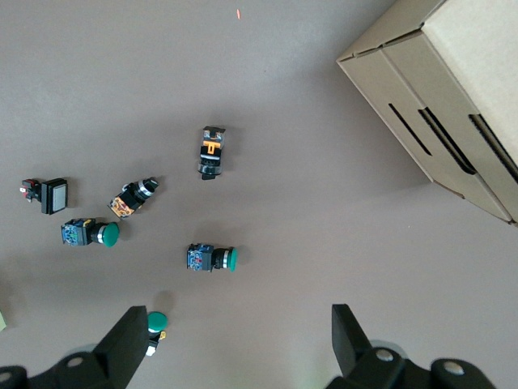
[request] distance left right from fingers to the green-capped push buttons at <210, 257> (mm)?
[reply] left: 66
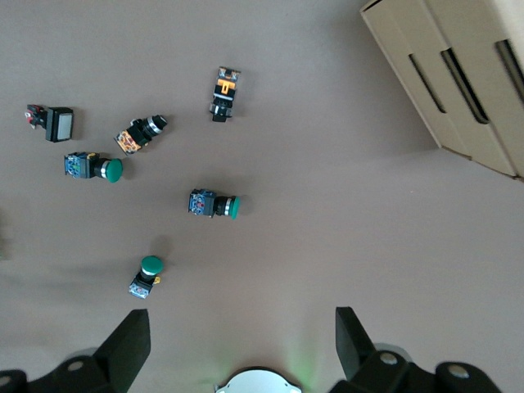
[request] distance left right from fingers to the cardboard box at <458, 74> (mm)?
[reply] right: 204
